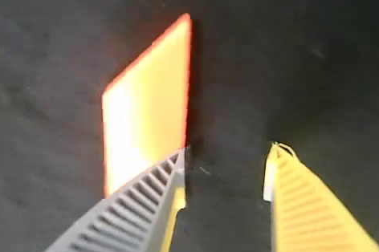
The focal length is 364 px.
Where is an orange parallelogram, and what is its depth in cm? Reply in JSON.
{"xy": [148, 105], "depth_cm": 12.8}
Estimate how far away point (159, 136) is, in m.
0.134
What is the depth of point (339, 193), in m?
0.152
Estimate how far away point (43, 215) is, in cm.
15.0
